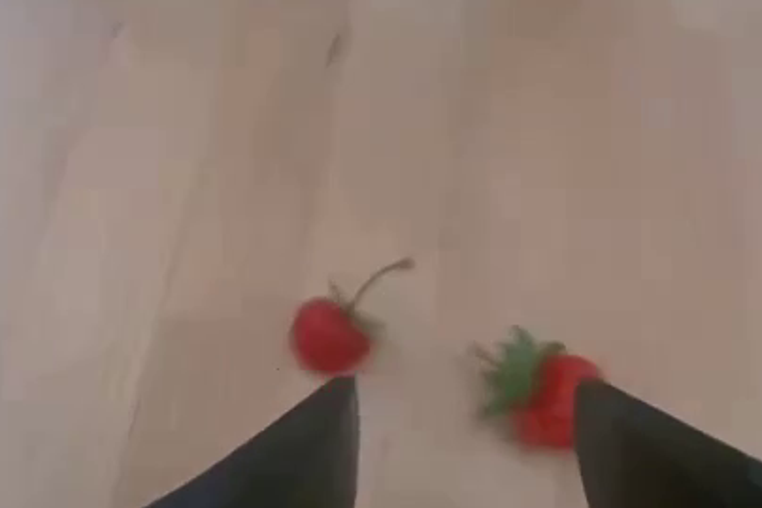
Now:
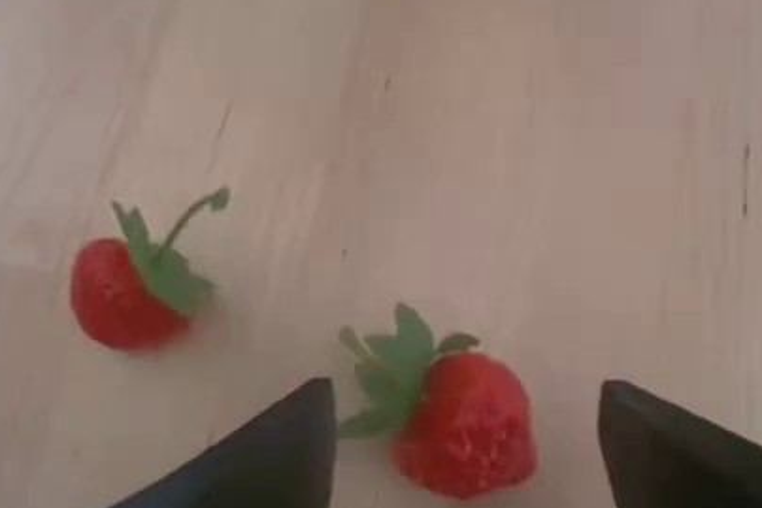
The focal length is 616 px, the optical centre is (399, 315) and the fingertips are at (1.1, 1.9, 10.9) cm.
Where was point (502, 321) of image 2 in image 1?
[572, 333]
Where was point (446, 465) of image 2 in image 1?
[553, 428]
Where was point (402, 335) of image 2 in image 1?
[519, 344]
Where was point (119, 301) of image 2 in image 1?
[332, 337]
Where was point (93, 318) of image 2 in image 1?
[311, 351]
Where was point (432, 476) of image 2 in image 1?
[544, 436]
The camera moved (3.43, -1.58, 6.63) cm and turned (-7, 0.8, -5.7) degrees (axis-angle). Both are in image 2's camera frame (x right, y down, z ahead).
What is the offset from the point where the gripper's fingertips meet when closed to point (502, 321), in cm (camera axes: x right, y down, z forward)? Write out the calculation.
Same point in image 1: (572, 333)
Lens distortion: small
Corrected for the turn = (572, 333) rotated by (7, -0.8, 5.7) degrees = (564, 274)
Disparity in x = 564 − 502 = 62 px
Pixels from centre = 564 − 399 = 165 px
Depth = (focal length × move right − pixels from centre × move ahead) ÷ disparity = (616 × 3.43 − 165 × 6.63) ÷ 62 = (2112.88 − 1093.95) ÷ 62 = 1018.93 ÷ 62 = 16.4 cm
Right of the camera = (x − centre x) × depth ÷ focal length = (502 − 399) × 16.4 ÷ 616 = 2.7 cm
Down from the camera = (y − centre y) × depth ÷ focal length = (321 − 315) × 16.4 ÷ 616 = 0.2 cm
From the fingertips = (right, down, depth) − fingertips = (2.7, 0.2, 16.4) − (1.1, 1.9, 10.9) = (1.6, -1.7, 5.5) cm
Between the fingers? no
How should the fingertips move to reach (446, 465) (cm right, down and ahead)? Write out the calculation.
Same point in image 1: (553, 428)
Lens distortion: small
Corrected for the turn = (553, 428) rotated by (7, -0.8, 5.7) degrees = (533, 365)
Disparity in y = 365 − 465 = -100 px
Pixels from centre = 365 − 315 = 50 px
Depth = (focal length × move down − pixels from centre × move ahead) ÷ disparity = (616 × (-1.58) − 50 × 6.63) ÷ (-100) = (-973.28 − 331.5) ÷ (-100) = -1304.78 ÷ (-100) = 13.0 cm
Right of the camera = (x − centre x) × depth ÷ focal length = (446 − 399) × 13.0 ÷ 616 = 1.0 cm
Down from the camera = (y − centre y) × depth ÷ focal length = (465 − 315) × 13.0 ÷ 616 = 3.2 cm
From the fingertips = (right, down, depth) − fingertips = (1.0, 3.2, 13.0) − (1.1, 1.9, 10.9) = (-0.1, 1.3, 2.1) cm
Between the fingers? no
